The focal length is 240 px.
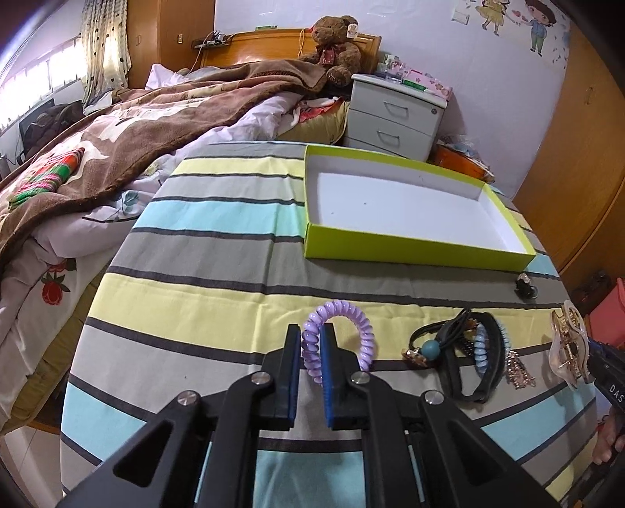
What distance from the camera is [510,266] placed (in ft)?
0.664

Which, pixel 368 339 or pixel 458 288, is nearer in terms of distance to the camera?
pixel 368 339

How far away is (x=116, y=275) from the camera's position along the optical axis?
0.159 meters

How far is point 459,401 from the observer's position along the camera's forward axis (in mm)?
125

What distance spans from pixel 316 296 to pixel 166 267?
0.123 metres

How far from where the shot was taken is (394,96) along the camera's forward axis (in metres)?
0.727

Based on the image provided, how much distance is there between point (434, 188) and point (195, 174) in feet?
1.048

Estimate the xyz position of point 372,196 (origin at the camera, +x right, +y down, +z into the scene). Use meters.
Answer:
(0.071, -0.080, 0.253)

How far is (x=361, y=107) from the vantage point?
827 mm

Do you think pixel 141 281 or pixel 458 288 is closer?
pixel 141 281

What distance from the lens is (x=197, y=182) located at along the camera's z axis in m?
0.249

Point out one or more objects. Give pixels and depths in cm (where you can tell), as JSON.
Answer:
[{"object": "purple spiral hair tie", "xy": [344, 332]}, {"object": "green box", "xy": [414, 250], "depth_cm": 18.1}]

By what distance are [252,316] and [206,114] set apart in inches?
29.29

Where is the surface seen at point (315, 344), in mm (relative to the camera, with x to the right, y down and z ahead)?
(4, 40, 123)

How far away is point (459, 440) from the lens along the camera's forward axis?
45mm

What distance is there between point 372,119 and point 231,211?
0.918m

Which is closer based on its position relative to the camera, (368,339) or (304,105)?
(368,339)

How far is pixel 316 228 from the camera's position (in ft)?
0.540
